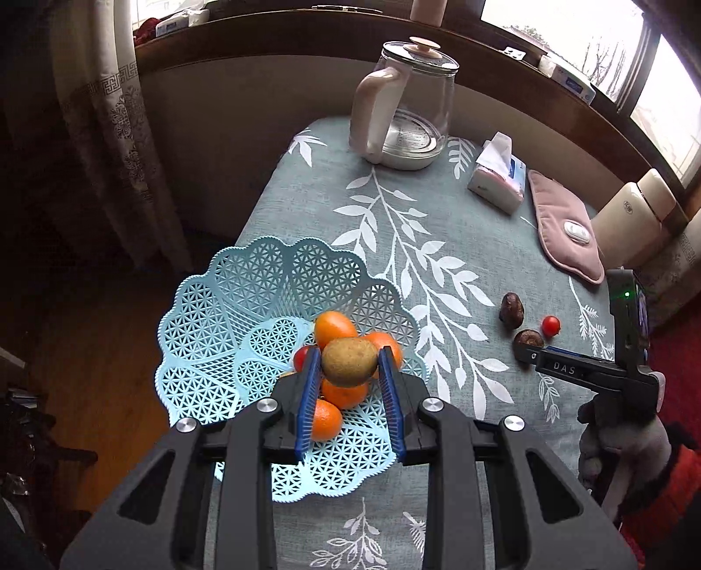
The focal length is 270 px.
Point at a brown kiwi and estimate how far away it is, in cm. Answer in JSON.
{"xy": [349, 361], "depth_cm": 11.8}
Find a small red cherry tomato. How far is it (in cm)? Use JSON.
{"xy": [551, 323], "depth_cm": 27.6}
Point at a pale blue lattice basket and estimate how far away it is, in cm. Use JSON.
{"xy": [232, 331], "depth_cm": 23.0}
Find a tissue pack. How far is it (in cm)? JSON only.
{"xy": [497, 179], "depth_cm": 34.9}
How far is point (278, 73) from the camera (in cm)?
45.8
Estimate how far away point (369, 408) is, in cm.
22.2
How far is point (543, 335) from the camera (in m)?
0.287
